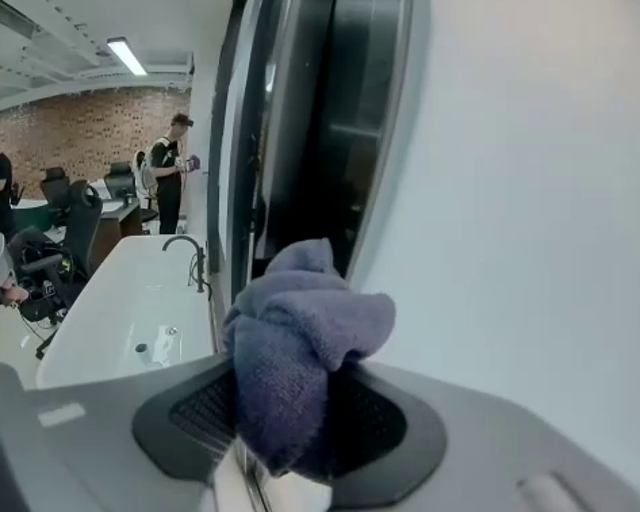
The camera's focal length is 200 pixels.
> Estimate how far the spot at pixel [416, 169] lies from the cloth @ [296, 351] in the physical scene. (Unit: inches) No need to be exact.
4 in
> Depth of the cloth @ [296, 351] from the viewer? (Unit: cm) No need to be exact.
8 cm
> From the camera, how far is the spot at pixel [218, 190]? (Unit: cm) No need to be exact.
152 cm
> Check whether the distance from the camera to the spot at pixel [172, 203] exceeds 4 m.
no
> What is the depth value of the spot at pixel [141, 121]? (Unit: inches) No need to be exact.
85 in
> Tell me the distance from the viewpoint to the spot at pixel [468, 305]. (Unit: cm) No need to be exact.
8 cm
